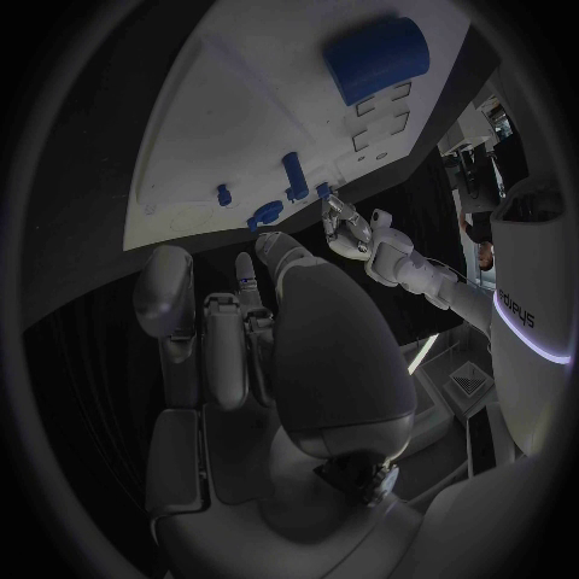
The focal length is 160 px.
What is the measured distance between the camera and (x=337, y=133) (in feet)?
0.482

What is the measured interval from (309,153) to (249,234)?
0.335 metres

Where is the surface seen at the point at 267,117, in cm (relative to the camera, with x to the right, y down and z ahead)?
(-1.2, -9.3, 8.6)

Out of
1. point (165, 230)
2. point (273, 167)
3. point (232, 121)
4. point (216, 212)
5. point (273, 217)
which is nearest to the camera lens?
point (232, 121)

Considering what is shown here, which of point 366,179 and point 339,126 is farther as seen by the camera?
point 366,179

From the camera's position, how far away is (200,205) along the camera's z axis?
179mm

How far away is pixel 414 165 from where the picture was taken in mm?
350

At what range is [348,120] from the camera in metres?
0.123

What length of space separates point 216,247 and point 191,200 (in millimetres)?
307

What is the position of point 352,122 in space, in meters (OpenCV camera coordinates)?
(0.067, -0.132, 0.120)

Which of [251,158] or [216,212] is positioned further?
[216,212]

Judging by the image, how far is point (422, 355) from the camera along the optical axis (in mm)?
1428

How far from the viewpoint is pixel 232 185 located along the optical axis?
0.488ft

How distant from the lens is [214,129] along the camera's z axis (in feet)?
0.248

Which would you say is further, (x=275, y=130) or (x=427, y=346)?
(x=427, y=346)

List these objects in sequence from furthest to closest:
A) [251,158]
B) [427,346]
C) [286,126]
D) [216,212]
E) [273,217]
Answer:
1. [427,346]
2. [273,217]
3. [216,212]
4. [251,158]
5. [286,126]

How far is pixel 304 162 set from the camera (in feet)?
0.540

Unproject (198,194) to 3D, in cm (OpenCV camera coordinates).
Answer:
(-8.3, -7.2, 13.2)

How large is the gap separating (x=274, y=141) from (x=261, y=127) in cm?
2.4

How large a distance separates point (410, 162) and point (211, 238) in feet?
1.771

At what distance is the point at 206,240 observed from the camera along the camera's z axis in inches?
12.89
